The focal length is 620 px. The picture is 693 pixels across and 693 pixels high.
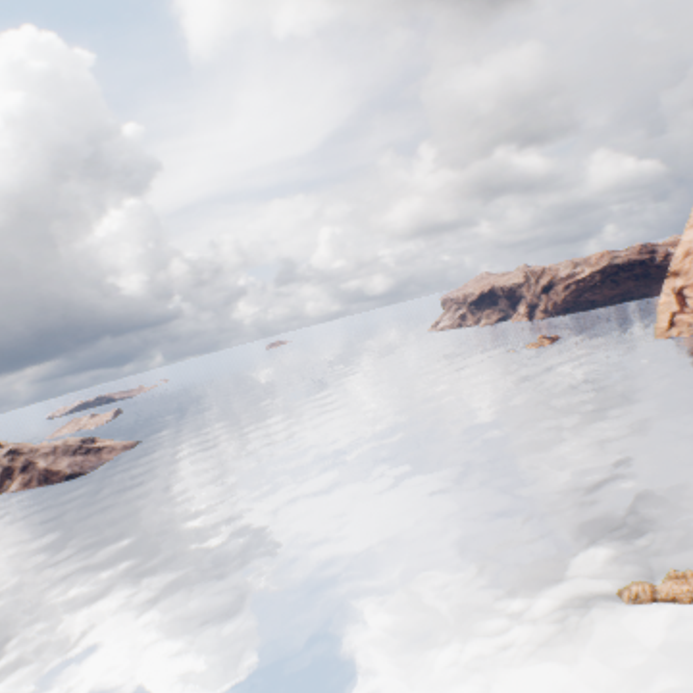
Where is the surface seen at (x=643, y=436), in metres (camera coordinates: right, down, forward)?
(33.64, 10.33, 71.32)

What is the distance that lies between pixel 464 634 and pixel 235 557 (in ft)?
103

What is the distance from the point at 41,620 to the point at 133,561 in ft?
40.6

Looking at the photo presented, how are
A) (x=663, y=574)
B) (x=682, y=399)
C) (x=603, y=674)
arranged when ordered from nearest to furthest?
(x=603, y=674) → (x=663, y=574) → (x=682, y=399)

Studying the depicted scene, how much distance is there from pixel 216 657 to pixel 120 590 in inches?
911

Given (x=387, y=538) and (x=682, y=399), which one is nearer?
(x=387, y=538)

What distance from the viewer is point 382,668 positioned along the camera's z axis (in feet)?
136

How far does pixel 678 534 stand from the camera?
4879cm

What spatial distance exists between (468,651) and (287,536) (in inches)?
1245

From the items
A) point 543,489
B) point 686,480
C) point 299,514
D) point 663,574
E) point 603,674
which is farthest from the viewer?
point 299,514

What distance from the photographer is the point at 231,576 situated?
203ft

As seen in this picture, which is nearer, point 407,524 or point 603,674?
point 603,674

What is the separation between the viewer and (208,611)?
5586 centimetres

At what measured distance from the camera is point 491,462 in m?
75.4

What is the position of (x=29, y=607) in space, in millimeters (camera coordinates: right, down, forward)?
(-35512, 29286, 67490)

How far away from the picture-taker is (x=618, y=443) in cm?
7090

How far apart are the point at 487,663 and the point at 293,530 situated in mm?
34366

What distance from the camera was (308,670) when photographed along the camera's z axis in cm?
4313

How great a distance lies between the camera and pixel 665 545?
156ft

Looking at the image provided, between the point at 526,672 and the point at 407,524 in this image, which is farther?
the point at 407,524

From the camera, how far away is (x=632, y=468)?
6319cm

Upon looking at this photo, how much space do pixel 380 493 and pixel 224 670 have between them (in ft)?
107

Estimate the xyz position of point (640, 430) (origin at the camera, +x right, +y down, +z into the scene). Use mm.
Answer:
(34208, 9971, 73472)
